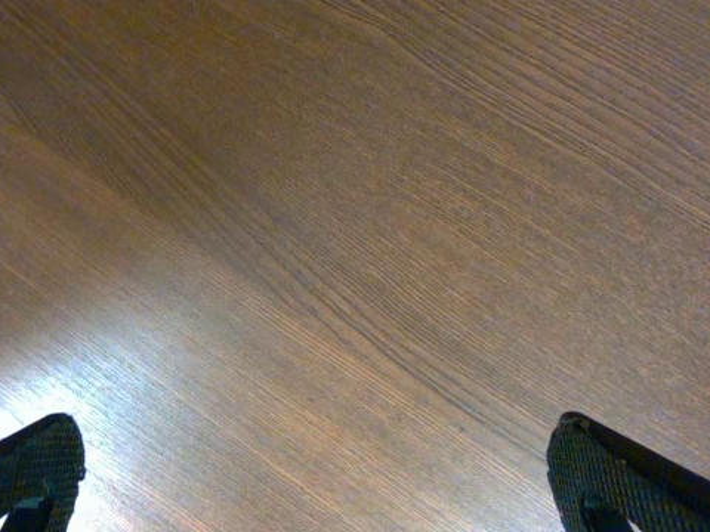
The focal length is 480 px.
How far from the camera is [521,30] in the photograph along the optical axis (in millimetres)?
285

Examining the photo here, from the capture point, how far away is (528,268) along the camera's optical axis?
0.969ft

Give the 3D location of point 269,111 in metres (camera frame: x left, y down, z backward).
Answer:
(0.056, -0.100, -0.308)

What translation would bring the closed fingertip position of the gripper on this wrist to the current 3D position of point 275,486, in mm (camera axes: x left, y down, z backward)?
(48, 120, -235)

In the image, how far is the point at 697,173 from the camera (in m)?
0.28

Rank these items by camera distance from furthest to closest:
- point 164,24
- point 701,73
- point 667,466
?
point 164,24
point 701,73
point 667,466

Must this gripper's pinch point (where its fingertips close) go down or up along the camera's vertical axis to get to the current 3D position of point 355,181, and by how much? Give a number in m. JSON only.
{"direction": "up", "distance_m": 0.088}

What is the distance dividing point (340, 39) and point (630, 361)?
261 millimetres

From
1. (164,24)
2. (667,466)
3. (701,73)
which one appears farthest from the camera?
(164,24)

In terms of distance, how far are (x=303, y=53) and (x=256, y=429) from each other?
0.825 ft

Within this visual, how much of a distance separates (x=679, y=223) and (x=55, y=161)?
1.333ft

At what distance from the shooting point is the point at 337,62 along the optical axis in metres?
0.30

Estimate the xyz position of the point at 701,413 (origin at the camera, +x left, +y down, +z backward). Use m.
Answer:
(-0.200, 0.085, -0.289)

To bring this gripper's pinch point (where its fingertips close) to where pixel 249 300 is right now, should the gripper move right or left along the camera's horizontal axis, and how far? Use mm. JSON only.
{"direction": "left", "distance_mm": 64}

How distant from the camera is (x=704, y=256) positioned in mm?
282

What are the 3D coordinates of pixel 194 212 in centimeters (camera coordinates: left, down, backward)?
(11.0, -3.7, -32.0)

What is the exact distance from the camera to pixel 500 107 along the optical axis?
0.29 meters

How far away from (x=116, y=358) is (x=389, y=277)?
0.681ft

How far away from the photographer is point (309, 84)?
0.995ft

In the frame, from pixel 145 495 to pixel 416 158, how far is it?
0.31 m

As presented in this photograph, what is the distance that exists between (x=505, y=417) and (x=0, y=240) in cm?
38.1

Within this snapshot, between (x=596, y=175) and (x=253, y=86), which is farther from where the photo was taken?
(x=253, y=86)

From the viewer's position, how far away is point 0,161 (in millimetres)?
337

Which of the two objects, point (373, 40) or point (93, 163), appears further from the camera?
point (93, 163)

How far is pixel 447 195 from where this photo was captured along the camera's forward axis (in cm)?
29.8

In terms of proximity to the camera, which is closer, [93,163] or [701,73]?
[701,73]

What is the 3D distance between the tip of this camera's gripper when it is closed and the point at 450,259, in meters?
0.22
